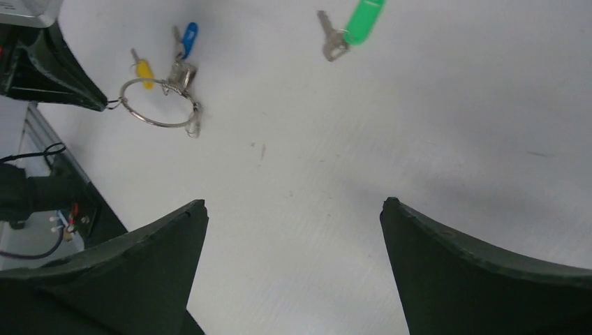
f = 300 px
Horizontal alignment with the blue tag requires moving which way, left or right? left
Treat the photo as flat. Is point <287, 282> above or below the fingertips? below
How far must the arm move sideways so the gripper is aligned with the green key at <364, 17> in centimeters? right by 6.0 cm
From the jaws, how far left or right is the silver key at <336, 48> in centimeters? right by 3.8 cm
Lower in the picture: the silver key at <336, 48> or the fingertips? the fingertips
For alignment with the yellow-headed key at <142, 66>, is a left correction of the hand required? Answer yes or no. yes
